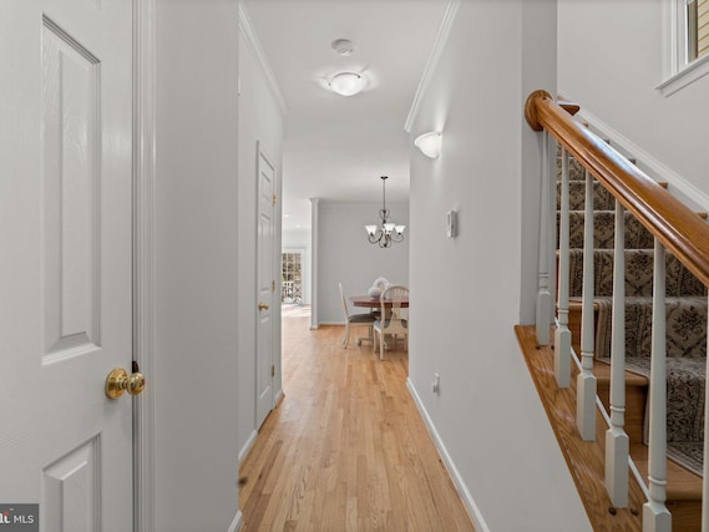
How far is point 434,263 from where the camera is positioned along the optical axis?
9.11 ft

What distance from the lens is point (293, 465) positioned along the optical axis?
2.39 metres

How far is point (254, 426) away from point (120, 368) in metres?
1.98

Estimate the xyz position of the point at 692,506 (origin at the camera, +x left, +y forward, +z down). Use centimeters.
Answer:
(-83, 98, 59)

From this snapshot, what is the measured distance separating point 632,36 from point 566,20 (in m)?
0.61

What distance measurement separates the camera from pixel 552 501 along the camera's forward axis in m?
1.16

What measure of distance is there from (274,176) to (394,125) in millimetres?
1440

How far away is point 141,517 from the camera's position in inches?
40.1

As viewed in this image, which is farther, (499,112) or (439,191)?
(439,191)

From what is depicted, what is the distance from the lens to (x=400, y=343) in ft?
20.9

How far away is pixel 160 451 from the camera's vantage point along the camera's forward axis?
111 cm

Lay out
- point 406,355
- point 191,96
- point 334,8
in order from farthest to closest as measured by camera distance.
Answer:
point 406,355 > point 334,8 > point 191,96

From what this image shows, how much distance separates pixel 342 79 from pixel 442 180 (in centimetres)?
114

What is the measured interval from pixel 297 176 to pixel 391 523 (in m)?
5.25

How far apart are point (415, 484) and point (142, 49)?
229cm

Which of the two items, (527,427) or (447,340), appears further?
(447,340)

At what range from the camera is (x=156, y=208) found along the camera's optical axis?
42.8 inches

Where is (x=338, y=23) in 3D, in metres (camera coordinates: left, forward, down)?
(0.10, 2.34, -1.44)

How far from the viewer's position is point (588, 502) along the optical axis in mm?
948

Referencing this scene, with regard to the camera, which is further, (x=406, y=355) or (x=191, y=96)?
(x=406, y=355)

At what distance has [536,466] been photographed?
4.11 ft

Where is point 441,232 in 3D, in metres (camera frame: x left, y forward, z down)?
(-0.57, 2.57, -0.22)

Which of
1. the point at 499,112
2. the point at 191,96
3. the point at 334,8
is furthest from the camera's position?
the point at 334,8
